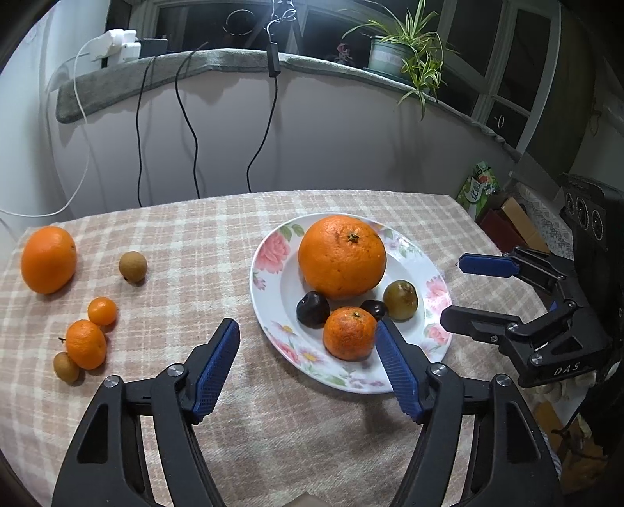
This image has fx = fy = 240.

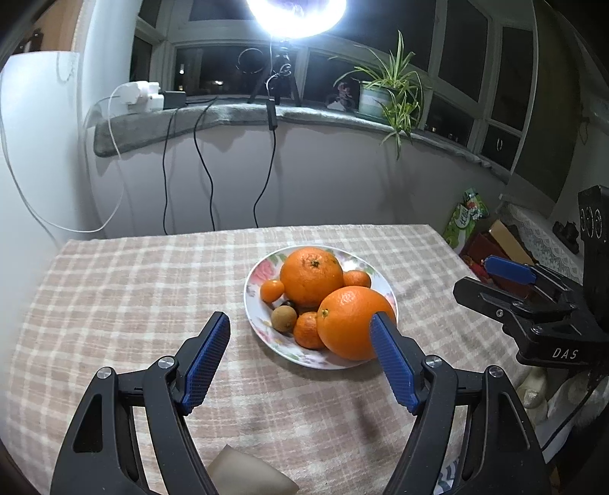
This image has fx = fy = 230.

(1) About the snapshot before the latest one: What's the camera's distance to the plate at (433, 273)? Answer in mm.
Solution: 215 millimetres.
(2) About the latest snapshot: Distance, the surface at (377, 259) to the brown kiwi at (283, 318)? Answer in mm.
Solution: 222 millimetres.
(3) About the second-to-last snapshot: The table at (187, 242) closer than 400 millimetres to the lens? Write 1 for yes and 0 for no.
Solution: 1
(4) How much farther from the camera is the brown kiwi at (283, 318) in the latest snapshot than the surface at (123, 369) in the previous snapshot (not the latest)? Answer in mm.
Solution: 95 millimetres.
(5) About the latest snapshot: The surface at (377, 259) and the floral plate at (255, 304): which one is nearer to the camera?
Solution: The floral plate at (255, 304).
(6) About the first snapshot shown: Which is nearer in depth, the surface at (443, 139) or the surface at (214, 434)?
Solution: The surface at (214, 434).
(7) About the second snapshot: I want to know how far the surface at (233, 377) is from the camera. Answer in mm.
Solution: 196 millimetres.
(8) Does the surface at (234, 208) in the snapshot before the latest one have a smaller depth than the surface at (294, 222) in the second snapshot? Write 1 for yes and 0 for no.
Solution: 1
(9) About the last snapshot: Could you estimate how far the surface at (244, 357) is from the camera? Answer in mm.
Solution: 218 millimetres.
